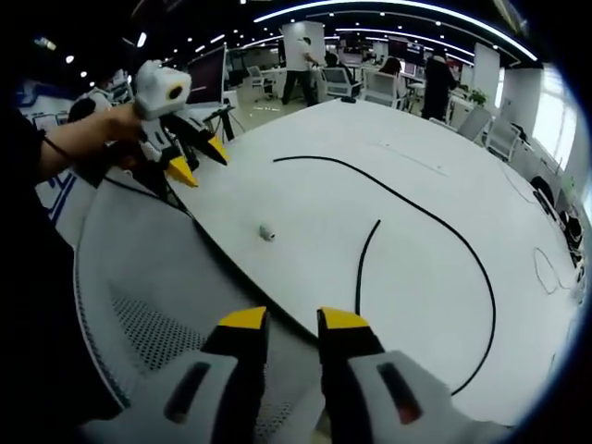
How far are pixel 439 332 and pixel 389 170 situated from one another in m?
0.419

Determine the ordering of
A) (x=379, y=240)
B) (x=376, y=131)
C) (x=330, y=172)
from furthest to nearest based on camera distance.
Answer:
1. (x=376, y=131)
2. (x=330, y=172)
3. (x=379, y=240)

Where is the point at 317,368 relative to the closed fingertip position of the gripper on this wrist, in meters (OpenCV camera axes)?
(0.025, 0.128, 0.081)

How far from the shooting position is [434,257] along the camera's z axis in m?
0.298

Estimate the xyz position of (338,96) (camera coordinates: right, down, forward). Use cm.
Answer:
(66.5, -201.7, 254.9)

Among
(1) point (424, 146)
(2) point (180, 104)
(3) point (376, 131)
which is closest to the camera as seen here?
(2) point (180, 104)

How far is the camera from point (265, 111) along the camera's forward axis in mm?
3444

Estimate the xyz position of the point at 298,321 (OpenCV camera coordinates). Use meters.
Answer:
(0.004, 0.140, 0.258)

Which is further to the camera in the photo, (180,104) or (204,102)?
(204,102)

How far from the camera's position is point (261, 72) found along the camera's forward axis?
3.753 meters

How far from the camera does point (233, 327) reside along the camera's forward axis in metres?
0.082

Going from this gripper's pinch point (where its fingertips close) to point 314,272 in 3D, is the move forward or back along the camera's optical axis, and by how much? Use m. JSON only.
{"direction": "forward", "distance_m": 0.184}

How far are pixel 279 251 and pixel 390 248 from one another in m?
0.201

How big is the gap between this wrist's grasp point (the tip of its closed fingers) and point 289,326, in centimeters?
16.1

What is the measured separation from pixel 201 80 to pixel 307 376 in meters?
0.951

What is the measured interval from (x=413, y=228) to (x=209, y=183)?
0.521 meters

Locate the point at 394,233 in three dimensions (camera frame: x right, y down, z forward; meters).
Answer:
(0.191, 0.017, 0.344)

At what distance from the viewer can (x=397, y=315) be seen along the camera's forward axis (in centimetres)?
24.4

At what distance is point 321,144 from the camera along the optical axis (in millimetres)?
592

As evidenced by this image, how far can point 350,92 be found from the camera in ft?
7.740

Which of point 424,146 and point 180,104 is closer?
point 180,104

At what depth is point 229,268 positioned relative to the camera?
13.28 inches

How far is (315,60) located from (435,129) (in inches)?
129.55

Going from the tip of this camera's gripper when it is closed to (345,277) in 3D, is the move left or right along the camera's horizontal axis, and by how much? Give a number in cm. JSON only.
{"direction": "right", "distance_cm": 7.5}

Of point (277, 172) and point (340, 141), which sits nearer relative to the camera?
point (277, 172)

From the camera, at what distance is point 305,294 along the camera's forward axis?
28.6 centimetres

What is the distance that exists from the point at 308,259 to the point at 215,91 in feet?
2.176
